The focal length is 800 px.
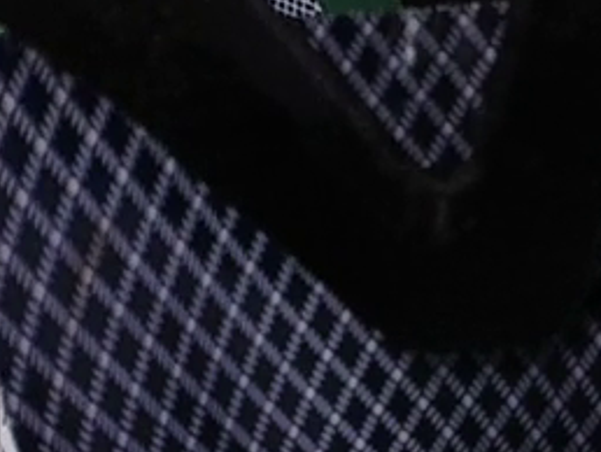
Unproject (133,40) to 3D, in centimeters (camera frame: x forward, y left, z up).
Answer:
(4.6, 1.0, 1.1)

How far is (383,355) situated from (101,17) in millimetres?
31

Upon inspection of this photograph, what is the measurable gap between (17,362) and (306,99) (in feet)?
0.082

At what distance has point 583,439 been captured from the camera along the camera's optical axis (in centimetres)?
5.9

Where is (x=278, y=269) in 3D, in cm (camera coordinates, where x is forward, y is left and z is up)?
(5.4, 0.2, -0.3)

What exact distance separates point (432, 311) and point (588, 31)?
0.91 inches

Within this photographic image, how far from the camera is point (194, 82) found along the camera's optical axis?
0.048 meters

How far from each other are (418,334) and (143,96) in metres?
0.026

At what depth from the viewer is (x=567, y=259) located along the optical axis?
0.054 meters

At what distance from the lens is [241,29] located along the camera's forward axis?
0.157ft

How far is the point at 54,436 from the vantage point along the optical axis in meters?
0.051

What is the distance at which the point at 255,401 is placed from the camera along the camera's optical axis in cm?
5.5

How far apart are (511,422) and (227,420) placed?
0.073 feet

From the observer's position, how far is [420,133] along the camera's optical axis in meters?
0.052

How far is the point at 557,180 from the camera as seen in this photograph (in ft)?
0.163

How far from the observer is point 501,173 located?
5.0 centimetres

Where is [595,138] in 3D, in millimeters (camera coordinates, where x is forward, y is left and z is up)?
(47, -18, 6)
